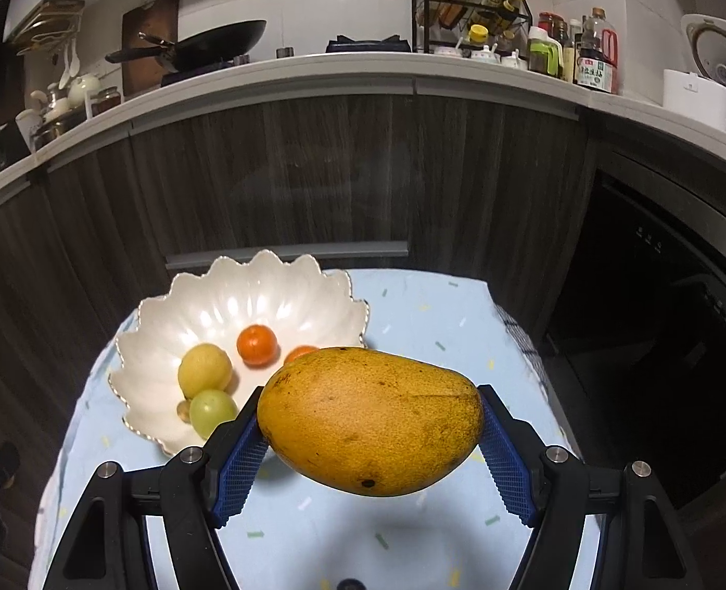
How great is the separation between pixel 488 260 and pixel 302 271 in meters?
0.481

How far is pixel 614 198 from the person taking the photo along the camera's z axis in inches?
18.22

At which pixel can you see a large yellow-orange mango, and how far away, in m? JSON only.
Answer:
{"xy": [369, 422], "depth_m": 0.082}

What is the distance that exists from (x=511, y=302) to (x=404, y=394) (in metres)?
0.788

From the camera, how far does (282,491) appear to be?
0.757 feet

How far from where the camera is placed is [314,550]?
0.616 ft

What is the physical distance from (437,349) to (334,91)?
46.2 centimetres

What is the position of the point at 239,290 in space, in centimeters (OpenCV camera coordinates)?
(-16.4, -0.7, 40.5)

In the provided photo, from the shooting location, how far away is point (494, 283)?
741 millimetres

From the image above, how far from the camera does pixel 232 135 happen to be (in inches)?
20.56

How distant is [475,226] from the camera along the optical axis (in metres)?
0.651

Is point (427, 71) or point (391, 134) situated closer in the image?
point (427, 71)

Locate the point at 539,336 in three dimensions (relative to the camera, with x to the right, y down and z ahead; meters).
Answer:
(0.501, 0.114, 0.808)

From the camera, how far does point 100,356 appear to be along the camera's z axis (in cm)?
34.2

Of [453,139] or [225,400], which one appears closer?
[225,400]

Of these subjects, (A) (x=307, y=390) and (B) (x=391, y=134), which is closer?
(A) (x=307, y=390)

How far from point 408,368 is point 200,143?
0.631 metres

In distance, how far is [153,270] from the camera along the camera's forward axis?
27.26 inches
